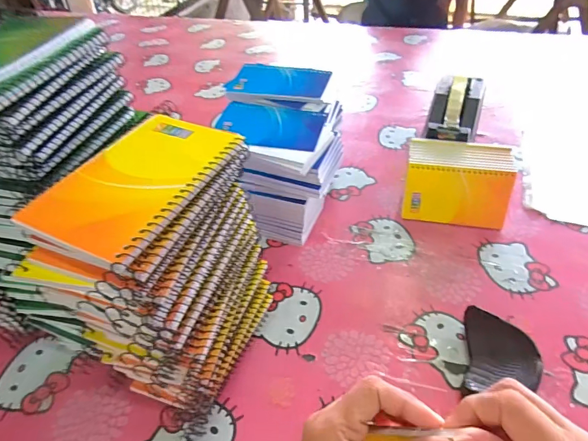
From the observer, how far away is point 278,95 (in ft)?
1.705

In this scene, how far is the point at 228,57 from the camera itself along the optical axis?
1.010m

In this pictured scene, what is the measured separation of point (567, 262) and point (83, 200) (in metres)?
0.513

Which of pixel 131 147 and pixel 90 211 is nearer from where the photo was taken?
pixel 90 211

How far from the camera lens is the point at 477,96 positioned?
1.987 feet

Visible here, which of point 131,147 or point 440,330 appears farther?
point 440,330

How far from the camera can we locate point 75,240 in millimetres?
225

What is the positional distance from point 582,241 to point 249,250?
42.9 cm

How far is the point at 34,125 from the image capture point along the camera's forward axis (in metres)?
0.280

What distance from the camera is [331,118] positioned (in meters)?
0.535

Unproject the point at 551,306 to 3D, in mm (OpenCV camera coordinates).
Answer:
(285, 95, 429)

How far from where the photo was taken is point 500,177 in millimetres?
486

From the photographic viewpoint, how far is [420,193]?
0.522m

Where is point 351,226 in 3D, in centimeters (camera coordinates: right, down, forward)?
(7.9, 0.9, 53.8)

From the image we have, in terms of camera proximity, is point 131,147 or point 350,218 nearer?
point 131,147

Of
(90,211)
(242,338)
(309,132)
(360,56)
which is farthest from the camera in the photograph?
(360,56)

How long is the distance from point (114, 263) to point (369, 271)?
327 mm

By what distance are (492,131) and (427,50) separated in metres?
0.408

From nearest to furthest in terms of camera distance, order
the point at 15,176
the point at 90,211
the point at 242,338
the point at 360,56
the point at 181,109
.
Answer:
the point at 90,211, the point at 15,176, the point at 242,338, the point at 181,109, the point at 360,56

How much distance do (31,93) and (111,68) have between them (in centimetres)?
9.3

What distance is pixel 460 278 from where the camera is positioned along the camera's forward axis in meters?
0.466

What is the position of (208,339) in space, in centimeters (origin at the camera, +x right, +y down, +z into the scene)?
(-6.6, 9.3, 31.1)

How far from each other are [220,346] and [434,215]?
1.108 feet
